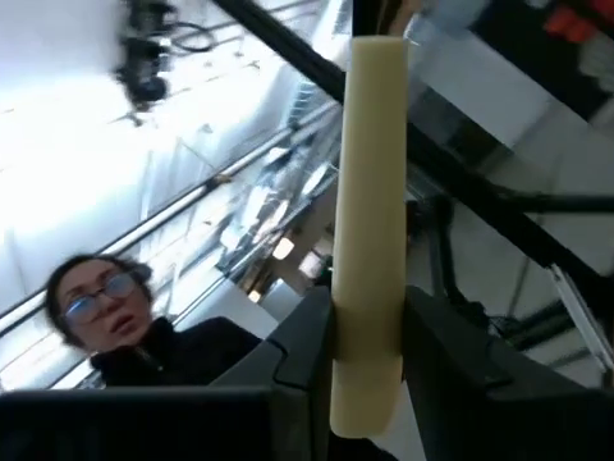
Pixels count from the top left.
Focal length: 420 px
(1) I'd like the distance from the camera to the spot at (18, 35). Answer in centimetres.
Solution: 203.7 centimetres
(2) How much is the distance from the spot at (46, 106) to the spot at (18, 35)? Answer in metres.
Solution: 0.420 metres
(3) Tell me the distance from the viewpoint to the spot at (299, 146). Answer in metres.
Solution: 5.366 metres
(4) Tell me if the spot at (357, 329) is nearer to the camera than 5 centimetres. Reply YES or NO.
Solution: NO
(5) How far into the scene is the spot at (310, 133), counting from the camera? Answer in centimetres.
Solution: 535.7 centimetres
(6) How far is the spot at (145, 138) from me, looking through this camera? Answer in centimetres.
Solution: 316.7 centimetres
